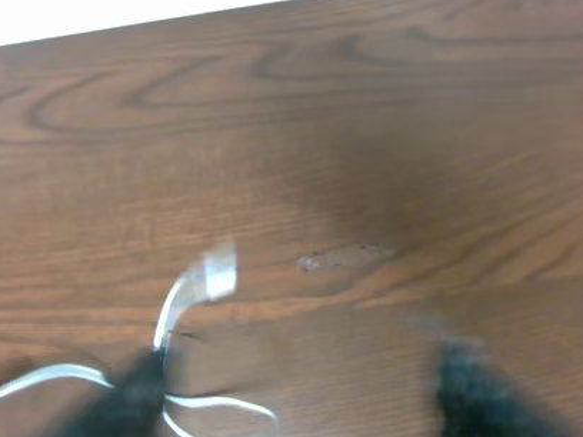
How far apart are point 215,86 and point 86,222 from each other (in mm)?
187

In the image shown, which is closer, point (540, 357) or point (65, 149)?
point (540, 357)

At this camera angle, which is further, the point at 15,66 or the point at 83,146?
the point at 15,66

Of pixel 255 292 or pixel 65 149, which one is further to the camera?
pixel 65 149

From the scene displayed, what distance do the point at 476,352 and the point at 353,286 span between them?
109 millimetres

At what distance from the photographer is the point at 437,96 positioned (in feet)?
1.511

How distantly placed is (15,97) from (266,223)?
0.312 m

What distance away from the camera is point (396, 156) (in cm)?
43.7

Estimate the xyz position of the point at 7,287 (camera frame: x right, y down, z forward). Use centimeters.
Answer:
(-25.3, 6.2, 40.9)

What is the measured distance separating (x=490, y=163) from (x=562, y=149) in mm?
69

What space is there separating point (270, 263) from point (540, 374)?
0.761 feet

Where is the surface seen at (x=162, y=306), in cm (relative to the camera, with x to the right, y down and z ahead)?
(-11.0, 7.5, 39.5)

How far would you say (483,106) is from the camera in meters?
0.453

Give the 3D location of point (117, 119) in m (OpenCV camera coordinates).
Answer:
(-0.177, -0.101, 0.473)

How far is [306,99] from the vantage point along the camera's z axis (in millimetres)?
469

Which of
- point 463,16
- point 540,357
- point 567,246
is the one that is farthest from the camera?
point 463,16

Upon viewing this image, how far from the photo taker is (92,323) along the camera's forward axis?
0.392m

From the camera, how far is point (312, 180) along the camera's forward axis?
0.432 meters

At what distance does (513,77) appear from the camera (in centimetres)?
46.3

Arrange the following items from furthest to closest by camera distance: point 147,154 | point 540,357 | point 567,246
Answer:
point 147,154 > point 567,246 > point 540,357

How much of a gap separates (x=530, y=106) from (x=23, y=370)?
51.7 cm

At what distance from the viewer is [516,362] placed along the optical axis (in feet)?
1.186

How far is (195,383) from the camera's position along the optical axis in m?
0.369
